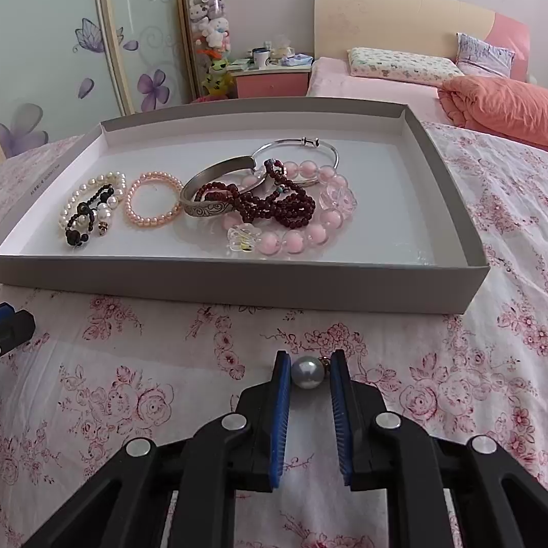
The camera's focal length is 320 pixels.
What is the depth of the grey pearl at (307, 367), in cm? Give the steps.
True span ≈ 1.3 cm
Edges: (307, 355), (307, 389)
Apparent span = 389 - 355 = 34 px
Distance = focal length · true span / apparent span = 320 · 1.3 / 34 = 12.2 cm
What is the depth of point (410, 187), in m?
0.21
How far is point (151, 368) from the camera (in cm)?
12.6
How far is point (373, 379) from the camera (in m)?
0.12
